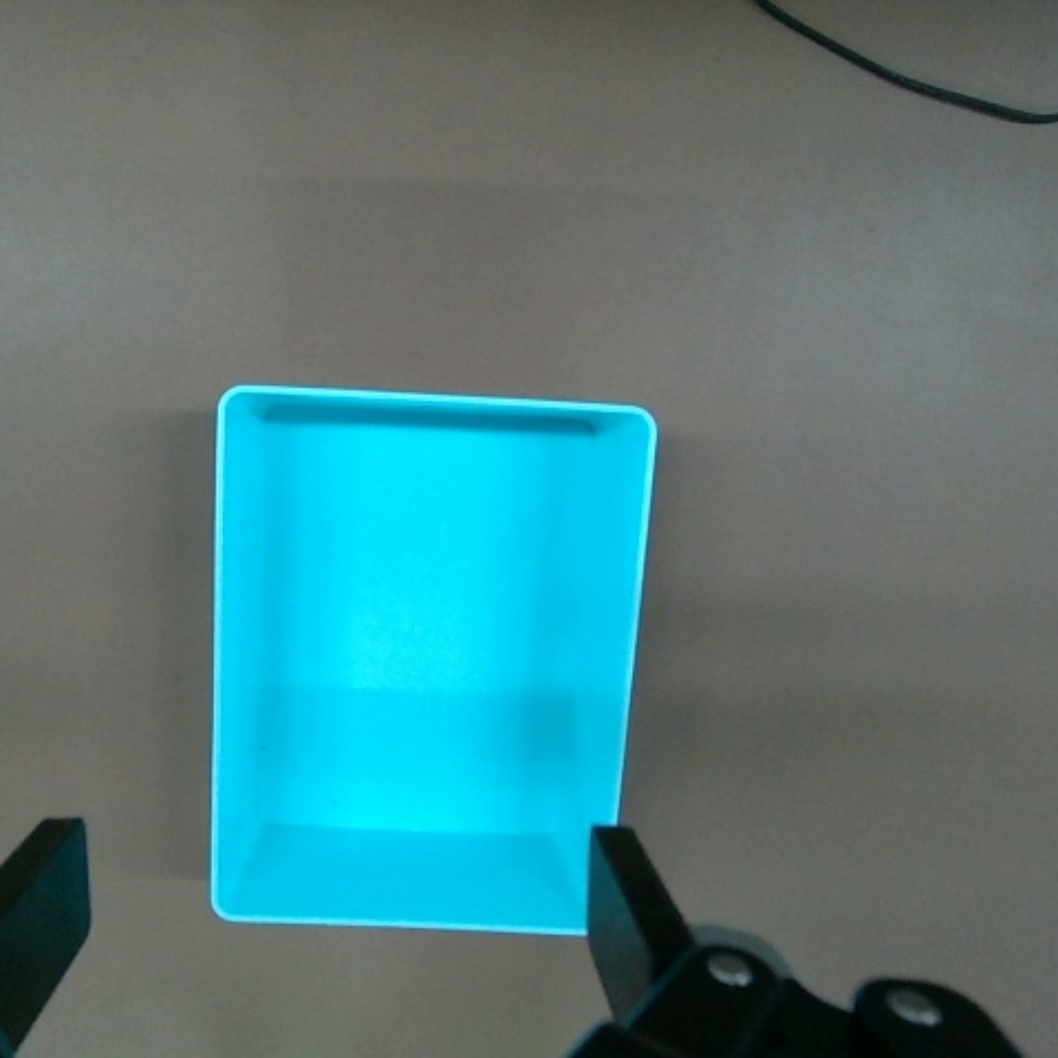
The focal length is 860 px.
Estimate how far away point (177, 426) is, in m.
0.53
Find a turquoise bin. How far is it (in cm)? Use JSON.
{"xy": [428, 556], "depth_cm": 53.9}
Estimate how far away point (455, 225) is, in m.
0.51
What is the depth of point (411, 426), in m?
0.52
